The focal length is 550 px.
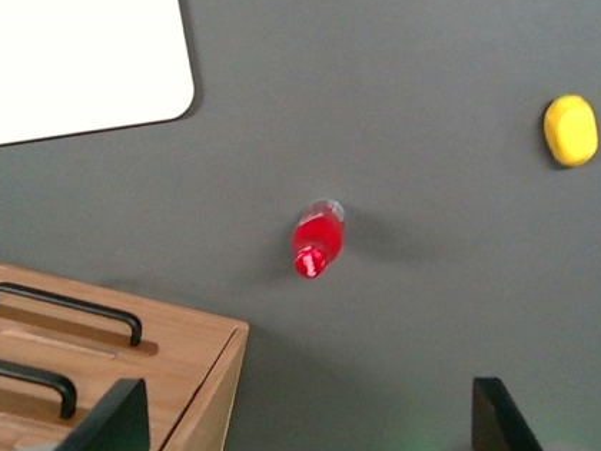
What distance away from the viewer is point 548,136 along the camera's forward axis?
2.019ft

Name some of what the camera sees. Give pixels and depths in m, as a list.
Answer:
- red cap [311, 265]: 0.496 m

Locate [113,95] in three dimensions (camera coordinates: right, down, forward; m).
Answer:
(-0.221, -0.156, 0.665)

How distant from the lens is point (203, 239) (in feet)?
2.291

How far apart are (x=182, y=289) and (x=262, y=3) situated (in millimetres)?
364

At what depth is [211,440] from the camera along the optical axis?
0.614 metres

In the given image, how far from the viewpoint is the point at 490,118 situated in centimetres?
63.3

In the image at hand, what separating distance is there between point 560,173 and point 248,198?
0.379 meters

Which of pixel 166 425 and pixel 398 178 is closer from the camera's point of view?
pixel 166 425

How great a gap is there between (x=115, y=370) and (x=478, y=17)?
21.14 inches

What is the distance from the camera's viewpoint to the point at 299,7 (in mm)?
624

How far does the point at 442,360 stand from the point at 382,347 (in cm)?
8.0

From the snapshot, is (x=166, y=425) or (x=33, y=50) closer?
(x=166, y=425)

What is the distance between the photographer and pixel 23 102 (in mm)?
678

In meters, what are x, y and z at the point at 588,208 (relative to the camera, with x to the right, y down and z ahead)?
(0.351, -0.021, 0.646)

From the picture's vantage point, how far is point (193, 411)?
1.657 ft

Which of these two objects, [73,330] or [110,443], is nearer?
[110,443]

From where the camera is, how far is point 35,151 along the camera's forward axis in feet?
2.270
